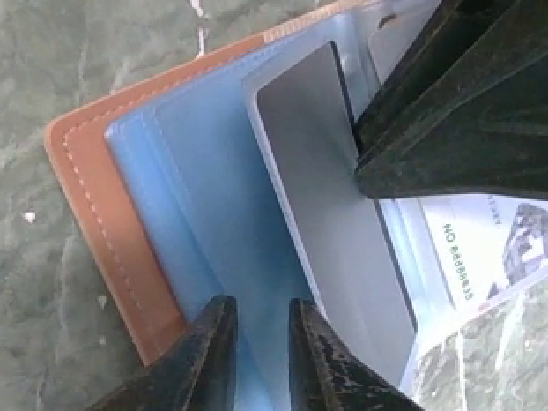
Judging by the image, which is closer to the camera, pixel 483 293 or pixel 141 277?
pixel 141 277

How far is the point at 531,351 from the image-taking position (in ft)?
0.784

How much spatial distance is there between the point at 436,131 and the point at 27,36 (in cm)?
8.7

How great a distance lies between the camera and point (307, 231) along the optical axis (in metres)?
0.160

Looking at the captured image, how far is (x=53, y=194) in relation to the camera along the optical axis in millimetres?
146

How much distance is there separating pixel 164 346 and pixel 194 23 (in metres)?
0.074

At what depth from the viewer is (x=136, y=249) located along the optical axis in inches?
5.99

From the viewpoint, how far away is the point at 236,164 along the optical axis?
159 millimetres

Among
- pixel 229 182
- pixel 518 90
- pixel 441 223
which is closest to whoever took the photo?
pixel 518 90

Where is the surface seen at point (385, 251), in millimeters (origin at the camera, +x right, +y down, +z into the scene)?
(29, 12, 184)

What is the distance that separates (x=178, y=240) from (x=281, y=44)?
53 mm

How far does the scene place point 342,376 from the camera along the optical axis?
0.353 feet

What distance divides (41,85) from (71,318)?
50 mm

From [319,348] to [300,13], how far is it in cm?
8.8

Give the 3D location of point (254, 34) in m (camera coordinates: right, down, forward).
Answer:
(-0.005, -0.041, 0.167)

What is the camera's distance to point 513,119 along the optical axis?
0.141 m

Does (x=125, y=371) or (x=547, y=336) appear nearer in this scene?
(x=125, y=371)

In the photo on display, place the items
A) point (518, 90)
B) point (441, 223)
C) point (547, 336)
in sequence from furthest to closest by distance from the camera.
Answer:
1. point (547, 336)
2. point (441, 223)
3. point (518, 90)

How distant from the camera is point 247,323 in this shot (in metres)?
0.172

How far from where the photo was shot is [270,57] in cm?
16.4

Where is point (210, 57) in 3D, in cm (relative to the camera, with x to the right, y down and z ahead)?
(-1.5, -3.4, 16.0)

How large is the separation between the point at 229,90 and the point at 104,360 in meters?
0.067

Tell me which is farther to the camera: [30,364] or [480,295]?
[480,295]
